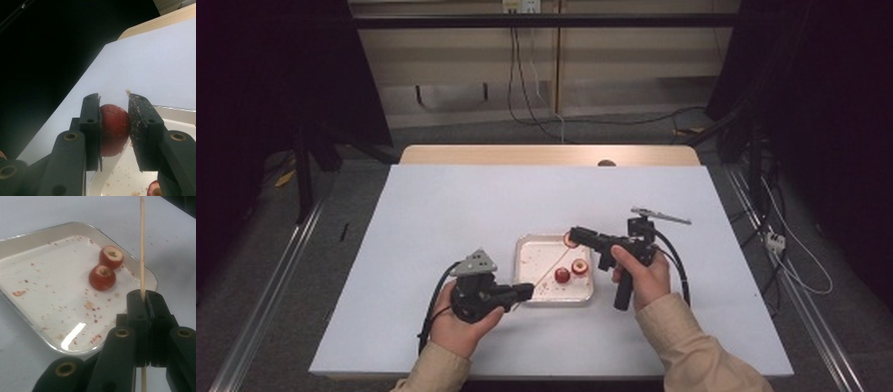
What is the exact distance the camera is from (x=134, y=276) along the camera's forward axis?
23.4cm

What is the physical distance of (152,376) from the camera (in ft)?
0.520

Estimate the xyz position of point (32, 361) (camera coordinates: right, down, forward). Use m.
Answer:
(-0.051, 0.053, 0.149)

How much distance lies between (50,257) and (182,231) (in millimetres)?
296

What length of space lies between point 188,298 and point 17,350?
21.2 cm

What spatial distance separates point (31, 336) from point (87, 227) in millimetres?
167

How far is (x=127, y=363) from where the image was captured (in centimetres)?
5.6

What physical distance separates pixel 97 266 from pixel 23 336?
100mm

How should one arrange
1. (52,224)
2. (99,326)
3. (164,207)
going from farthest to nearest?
(164,207)
(52,224)
(99,326)

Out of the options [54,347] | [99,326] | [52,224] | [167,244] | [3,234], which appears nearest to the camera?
[54,347]

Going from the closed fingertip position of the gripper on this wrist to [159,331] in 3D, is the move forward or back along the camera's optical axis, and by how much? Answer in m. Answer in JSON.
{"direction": "back", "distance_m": 0.033}

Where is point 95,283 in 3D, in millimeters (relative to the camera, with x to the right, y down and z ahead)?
(-2, -12, 197)

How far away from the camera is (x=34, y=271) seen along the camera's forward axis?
20.3cm

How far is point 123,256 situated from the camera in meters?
0.239

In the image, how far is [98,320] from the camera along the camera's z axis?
181 mm

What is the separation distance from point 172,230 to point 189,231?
0.053 m

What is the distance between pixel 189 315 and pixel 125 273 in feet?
0.332

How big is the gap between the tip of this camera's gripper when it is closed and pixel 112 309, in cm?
8.4

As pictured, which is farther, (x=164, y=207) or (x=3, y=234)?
(x=164, y=207)

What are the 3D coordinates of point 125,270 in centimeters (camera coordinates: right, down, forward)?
(3.8, -3.3, 23.9)

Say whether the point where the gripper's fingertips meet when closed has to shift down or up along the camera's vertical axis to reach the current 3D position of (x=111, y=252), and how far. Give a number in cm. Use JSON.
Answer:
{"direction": "up", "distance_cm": 6.0}

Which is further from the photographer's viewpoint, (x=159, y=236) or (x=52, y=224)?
(x=159, y=236)

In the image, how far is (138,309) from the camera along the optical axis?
9.0 centimetres

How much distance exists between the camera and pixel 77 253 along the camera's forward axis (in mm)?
236

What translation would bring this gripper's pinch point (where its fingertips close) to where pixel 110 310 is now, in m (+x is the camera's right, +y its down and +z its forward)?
(-0.013, 0.010, 0.081)

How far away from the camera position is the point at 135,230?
316mm

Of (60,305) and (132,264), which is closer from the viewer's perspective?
(60,305)
